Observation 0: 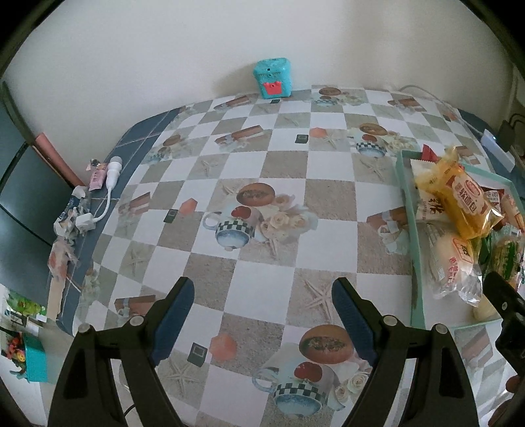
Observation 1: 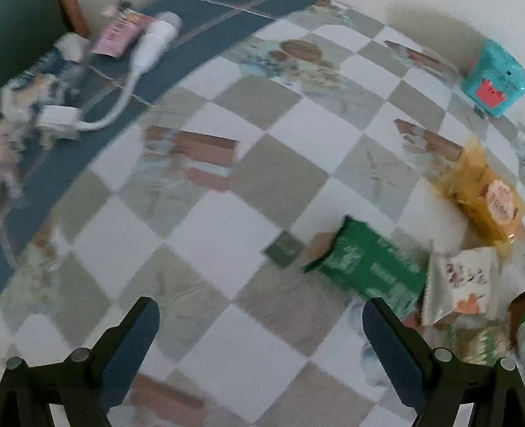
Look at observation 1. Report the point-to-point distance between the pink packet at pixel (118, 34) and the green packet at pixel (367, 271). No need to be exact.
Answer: about 16 in
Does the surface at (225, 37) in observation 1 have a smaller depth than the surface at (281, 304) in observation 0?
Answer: no
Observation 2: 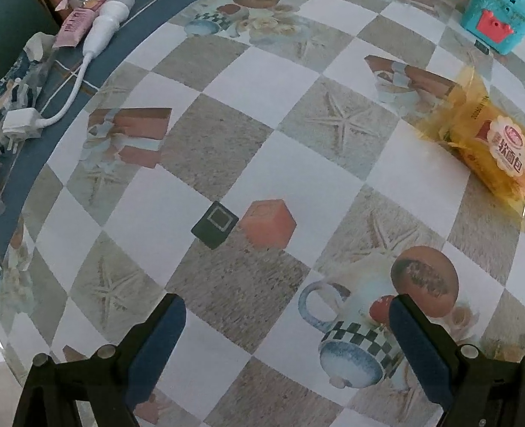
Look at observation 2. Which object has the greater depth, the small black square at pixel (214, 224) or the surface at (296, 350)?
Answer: the small black square at pixel (214, 224)
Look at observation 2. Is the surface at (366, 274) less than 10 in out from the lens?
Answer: yes
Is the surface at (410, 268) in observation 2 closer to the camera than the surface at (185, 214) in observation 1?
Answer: yes
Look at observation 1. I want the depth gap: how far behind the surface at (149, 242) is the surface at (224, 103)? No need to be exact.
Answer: about 2 in
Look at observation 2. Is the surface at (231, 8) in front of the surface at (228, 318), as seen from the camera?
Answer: no
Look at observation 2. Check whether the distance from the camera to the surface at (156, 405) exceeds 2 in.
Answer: yes
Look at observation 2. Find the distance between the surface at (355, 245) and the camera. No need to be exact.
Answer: about 6 in
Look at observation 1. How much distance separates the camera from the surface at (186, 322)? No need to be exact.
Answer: about 7 in
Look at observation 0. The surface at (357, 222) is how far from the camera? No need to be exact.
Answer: about 9 in
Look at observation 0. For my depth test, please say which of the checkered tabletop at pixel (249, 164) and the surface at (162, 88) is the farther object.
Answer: the surface at (162, 88)
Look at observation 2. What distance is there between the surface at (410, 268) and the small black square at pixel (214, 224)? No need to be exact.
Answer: about 5 in
